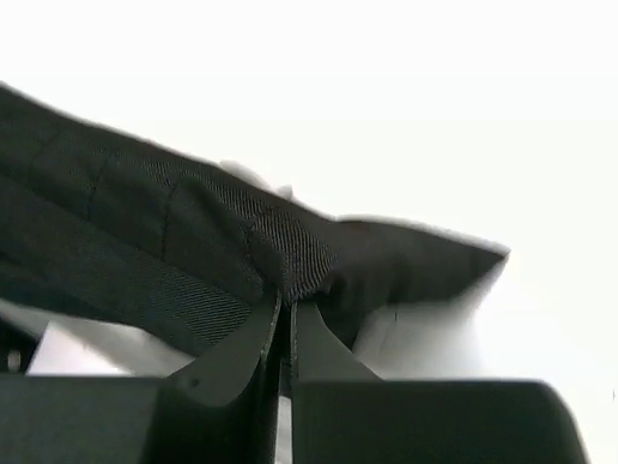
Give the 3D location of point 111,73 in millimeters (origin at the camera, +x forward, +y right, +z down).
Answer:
(595, -250, -200)

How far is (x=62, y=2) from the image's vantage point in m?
0.65

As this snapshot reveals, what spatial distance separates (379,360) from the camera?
0.44m

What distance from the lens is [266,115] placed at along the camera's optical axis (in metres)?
0.51

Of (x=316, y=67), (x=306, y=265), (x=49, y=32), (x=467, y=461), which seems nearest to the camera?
(x=467, y=461)

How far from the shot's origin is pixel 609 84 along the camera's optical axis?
0.41 meters

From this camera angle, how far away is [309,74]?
504 millimetres

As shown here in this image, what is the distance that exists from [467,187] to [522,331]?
0.451 feet

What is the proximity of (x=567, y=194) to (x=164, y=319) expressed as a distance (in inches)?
14.52

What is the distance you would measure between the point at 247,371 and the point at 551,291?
15.35 inches

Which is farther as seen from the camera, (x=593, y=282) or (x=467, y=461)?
(x=593, y=282)

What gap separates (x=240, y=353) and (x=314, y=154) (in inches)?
16.20

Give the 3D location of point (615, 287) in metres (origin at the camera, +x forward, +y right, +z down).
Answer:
(0.388, 0.256, 0.046)

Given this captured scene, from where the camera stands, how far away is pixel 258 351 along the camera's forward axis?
92 millimetres

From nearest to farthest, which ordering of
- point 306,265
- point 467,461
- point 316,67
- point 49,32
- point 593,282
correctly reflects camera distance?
point 467,461 → point 306,265 → point 593,282 → point 316,67 → point 49,32

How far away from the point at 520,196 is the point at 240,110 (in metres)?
0.30

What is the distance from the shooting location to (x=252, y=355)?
89mm

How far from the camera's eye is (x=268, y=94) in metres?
0.52

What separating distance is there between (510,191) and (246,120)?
0.931 ft

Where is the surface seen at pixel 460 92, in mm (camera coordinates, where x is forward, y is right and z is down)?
(453, 146, -134)

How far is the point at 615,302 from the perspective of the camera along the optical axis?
38.6 centimetres

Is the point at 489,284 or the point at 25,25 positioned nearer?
the point at 489,284

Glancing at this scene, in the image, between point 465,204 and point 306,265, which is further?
point 465,204
